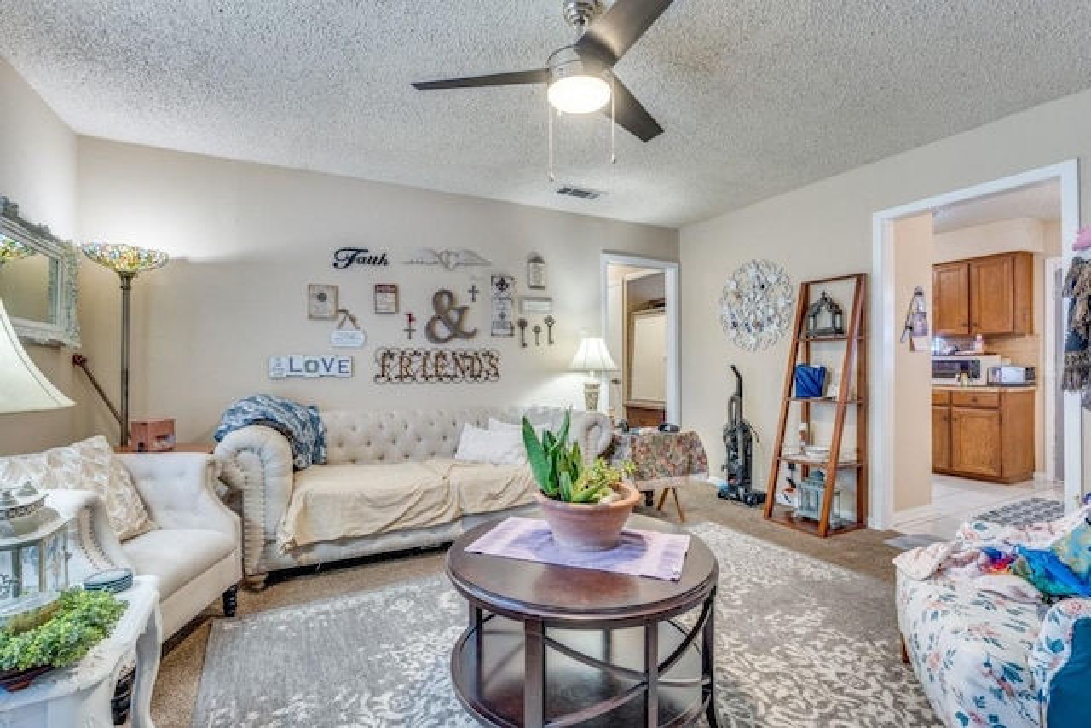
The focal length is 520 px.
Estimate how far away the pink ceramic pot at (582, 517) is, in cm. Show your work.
Edges: (539, 507), (640, 496)
Real size ≈ 32.0 cm
Size in pixels = √((640 - 539)² + (507 - 496)²) = 102 px
Depth = focal length · real size / size in pixels = 520 · 32.0 / 102 = 163.1 cm
